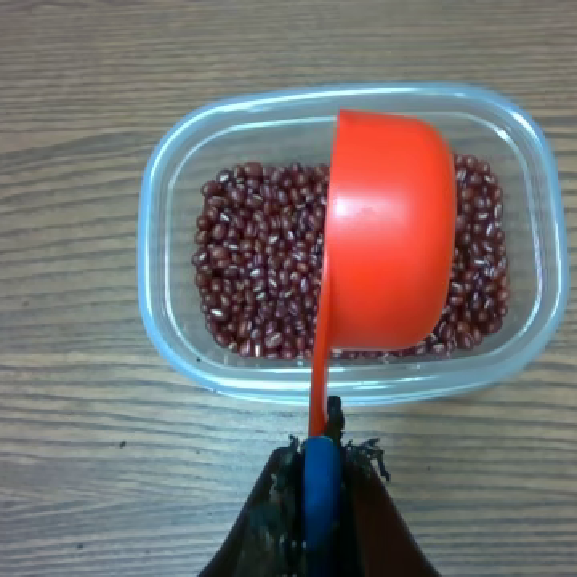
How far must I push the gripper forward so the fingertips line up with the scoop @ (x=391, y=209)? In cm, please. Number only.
3.1
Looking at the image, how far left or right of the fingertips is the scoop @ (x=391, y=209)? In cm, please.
right: 1.1
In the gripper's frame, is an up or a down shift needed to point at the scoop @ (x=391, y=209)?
up
